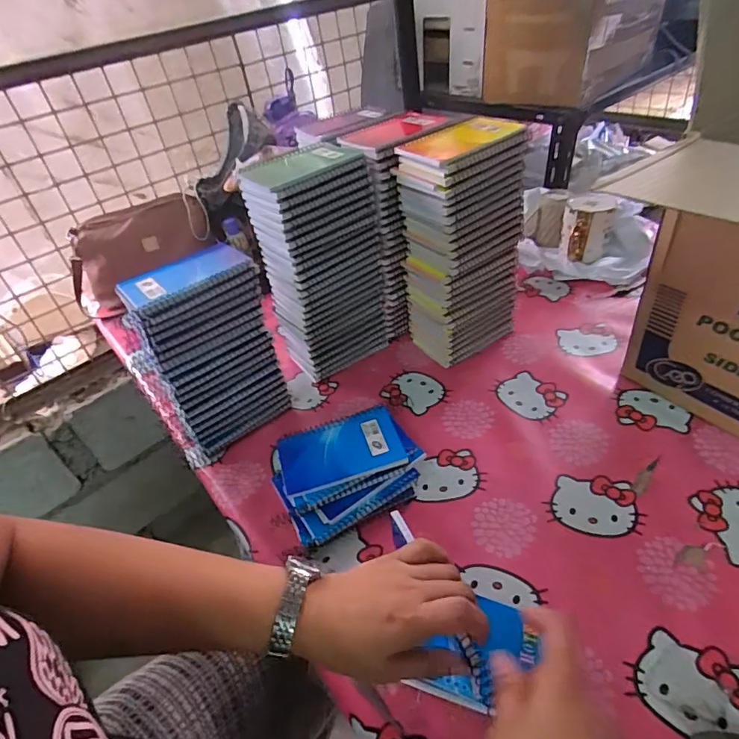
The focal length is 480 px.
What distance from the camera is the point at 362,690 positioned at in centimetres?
39.9

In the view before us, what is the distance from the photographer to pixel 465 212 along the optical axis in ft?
1.844

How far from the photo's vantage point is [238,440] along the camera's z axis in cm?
62.4

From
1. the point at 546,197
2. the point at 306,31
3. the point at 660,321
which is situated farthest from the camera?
the point at 306,31

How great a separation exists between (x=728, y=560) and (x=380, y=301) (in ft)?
1.606

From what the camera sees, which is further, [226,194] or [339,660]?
[226,194]

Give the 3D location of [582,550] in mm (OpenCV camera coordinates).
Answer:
(207, 175, 467)

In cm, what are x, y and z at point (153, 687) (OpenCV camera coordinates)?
(-20.6, 30.3, 45.9)

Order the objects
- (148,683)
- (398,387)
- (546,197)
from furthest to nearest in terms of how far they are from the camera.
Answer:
(546,197)
(398,387)
(148,683)

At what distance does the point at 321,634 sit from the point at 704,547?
0.366m

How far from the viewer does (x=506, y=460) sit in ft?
1.818

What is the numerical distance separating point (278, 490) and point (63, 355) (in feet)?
2.450

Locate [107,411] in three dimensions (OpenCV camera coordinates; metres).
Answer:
(-0.592, 0.095, 1.089)

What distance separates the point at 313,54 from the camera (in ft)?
3.827

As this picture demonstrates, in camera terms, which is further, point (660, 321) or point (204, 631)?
point (660, 321)

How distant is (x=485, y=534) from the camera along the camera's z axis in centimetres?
49.3

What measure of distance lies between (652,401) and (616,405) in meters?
0.045

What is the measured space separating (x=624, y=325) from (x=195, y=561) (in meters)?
0.643

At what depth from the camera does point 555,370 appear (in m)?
0.648

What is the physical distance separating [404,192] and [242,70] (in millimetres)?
670

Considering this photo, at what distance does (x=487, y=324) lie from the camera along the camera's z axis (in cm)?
68.7

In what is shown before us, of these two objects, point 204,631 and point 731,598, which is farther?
point 731,598

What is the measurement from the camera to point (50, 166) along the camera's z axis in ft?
2.864
